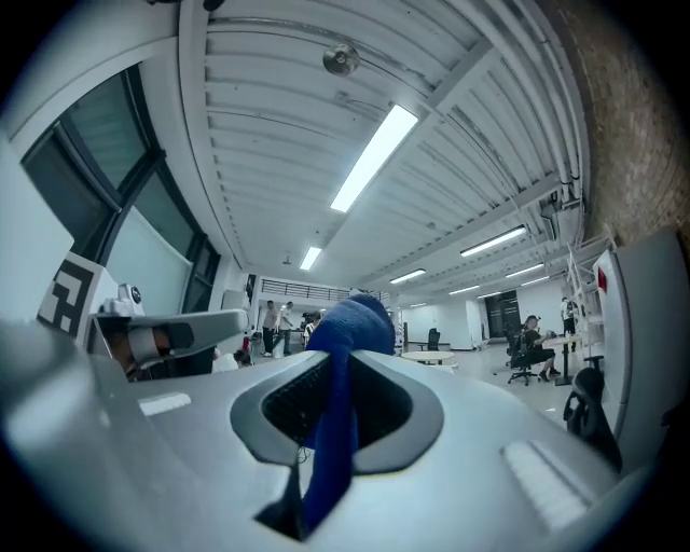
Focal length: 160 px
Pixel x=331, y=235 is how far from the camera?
~267.2 centimeters
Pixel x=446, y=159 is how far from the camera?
~131.1 centimeters
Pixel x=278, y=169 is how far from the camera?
~154.2 centimeters
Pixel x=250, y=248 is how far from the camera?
~334.0 centimeters
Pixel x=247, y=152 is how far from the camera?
~129.3 centimeters
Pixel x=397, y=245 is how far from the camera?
~310.3 centimeters
